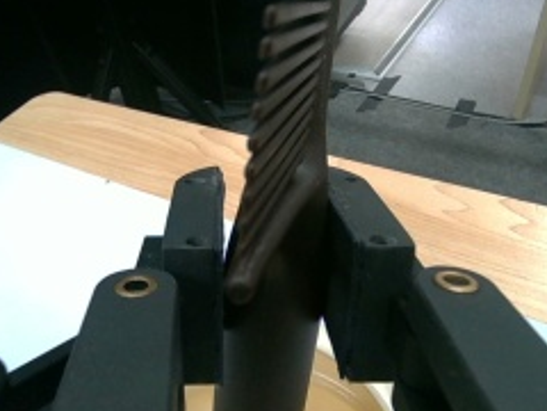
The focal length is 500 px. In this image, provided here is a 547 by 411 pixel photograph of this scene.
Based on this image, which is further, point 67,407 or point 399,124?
point 399,124

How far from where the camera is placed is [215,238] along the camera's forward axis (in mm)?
81

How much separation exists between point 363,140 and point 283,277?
1.382 metres

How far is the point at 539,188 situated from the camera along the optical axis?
1.230 m

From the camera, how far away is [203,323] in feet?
0.264

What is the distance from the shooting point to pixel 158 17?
1253mm

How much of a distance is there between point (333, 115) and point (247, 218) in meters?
1.485

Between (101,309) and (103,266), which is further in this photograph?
(103,266)

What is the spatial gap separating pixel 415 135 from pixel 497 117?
0.229 meters

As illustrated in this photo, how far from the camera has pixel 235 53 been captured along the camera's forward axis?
4.438 ft

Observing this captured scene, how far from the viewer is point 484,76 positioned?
62.16 inches

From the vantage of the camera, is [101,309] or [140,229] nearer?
[101,309]

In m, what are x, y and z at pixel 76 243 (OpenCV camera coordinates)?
(-0.128, 0.024, 0.310)

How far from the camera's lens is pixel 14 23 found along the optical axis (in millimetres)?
1058

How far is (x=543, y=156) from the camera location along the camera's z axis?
51.44 inches

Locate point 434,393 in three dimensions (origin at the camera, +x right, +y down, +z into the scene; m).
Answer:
(0.023, 0.028, 0.074)

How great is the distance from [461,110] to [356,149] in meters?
0.333
